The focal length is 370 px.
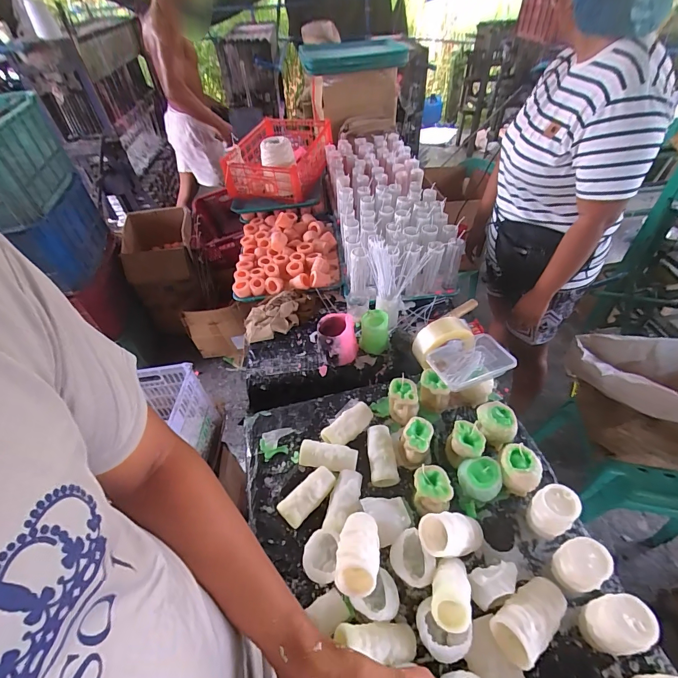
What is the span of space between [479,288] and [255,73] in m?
1.801

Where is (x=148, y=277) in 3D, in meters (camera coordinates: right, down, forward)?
(-0.869, -0.280, 1.688)

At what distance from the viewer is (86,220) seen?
149.2 cm

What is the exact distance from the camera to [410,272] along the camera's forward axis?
0.934m

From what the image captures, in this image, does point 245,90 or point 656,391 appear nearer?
point 656,391

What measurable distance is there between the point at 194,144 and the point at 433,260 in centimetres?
150.1

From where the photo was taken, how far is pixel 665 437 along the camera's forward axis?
0.964 metres

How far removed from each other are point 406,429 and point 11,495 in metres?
0.613

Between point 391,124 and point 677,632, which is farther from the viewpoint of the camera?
point 391,124

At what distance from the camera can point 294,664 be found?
1.071ft

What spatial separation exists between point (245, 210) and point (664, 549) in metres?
1.799

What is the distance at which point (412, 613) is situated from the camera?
58.6 cm

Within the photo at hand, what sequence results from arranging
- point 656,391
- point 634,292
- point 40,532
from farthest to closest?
point 634,292, point 656,391, point 40,532

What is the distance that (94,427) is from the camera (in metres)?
0.277

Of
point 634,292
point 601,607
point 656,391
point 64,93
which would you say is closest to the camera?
point 601,607

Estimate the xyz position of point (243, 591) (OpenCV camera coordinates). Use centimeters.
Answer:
(-9.2, 24.2, 35.3)

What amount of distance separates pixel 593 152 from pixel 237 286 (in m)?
0.936

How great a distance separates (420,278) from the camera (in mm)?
1028

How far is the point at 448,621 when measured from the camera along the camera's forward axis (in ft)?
1.644

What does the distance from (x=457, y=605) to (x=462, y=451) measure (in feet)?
0.827

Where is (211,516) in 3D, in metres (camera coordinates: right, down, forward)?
(-0.131, 0.182, 0.377)

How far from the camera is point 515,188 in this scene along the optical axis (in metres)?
0.993

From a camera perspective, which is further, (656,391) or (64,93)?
(64,93)
